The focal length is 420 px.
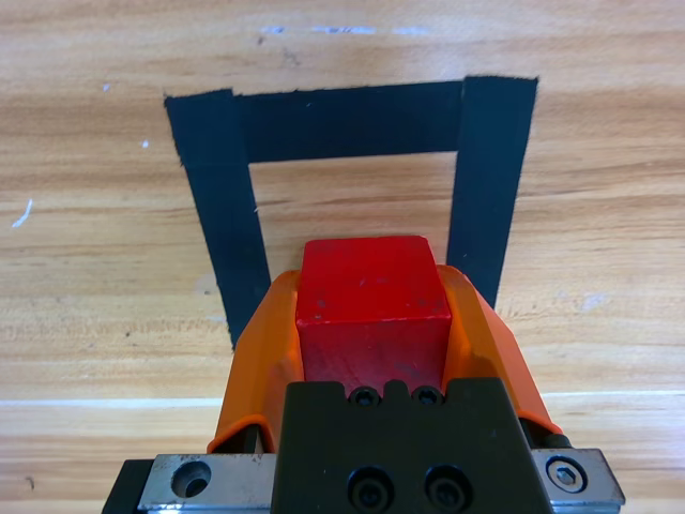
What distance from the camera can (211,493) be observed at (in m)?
0.073

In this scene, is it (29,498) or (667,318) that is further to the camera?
(29,498)

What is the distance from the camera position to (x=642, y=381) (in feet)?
0.582

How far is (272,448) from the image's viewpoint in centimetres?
8.7

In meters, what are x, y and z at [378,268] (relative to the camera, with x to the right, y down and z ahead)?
(0.011, 0.002, 0.125)

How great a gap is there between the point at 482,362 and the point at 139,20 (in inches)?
4.74

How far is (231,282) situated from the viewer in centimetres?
15.3

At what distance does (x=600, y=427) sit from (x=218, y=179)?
20.1 cm

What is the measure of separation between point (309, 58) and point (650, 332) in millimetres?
160

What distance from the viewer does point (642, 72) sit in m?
0.110

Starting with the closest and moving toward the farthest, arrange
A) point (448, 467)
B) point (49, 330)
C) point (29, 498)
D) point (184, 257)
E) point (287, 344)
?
point (448, 467) → point (287, 344) → point (184, 257) → point (49, 330) → point (29, 498)

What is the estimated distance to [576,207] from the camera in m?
0.132

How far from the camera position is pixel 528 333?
0.163 m

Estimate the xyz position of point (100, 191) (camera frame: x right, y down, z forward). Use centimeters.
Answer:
(-7.7, -2.2, 13.4)

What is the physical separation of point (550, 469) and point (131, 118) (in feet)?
0.440

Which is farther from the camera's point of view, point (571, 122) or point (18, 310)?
point (18, 310)

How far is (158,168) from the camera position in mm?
129

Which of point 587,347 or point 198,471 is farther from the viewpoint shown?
point 587,347

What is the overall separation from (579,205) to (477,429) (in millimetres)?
93

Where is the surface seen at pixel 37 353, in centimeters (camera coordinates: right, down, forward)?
(-12.9, 4.0, 17.8)

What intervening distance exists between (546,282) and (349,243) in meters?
0.073

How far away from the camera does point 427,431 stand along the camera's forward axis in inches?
2.75

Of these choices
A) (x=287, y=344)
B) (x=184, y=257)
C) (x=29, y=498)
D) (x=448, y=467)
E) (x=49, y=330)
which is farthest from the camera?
(x=29, y=498)
